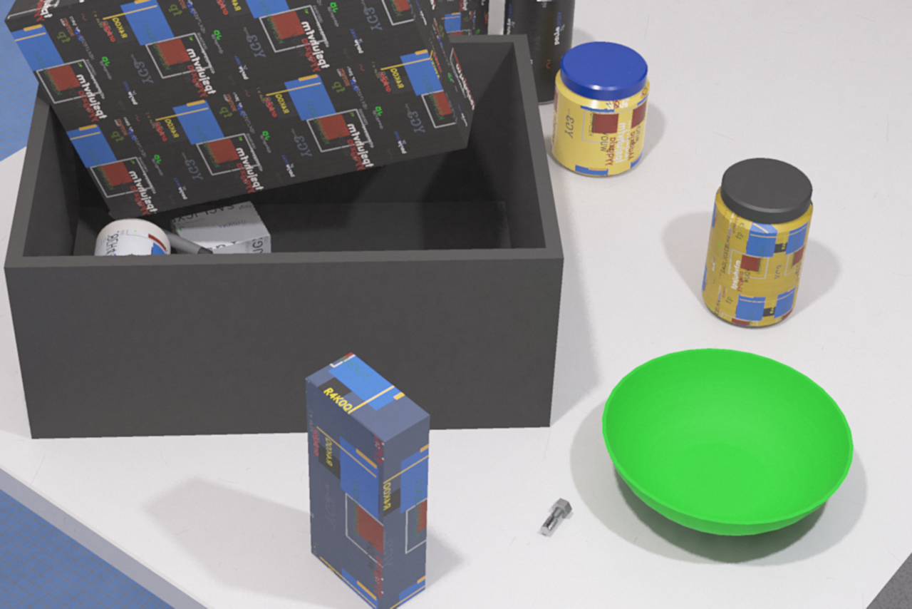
### What is the Euclidean distance between the bolt seen at column 556, row 515 and pixel column 254, row 602? Answer in a sentence.
My estimate is 0.23 metres.

### Which object has the greater depth, the bolt seen at column 556, row 515 or the box seen at column 225, row 229? Answer in a sentence.
That's the box.

### Give me the depth of the bowl seen at column 727, row 440. Tell me briefly.
Roughly 1.46 metres.

### In this photo, does the jar seen at column 600, row 108 lie less than 0.8 metres from the point the shot was taken from? Write 1 for yes and 0 for no.
0

### Camera-to-pixel column 254, row 602 range? Answer in a sentence.
It's 1.33 metres away.

### What distance separates pixel column 896, row 16 from the camera? Tell me briefly.
1.95 metres or so.

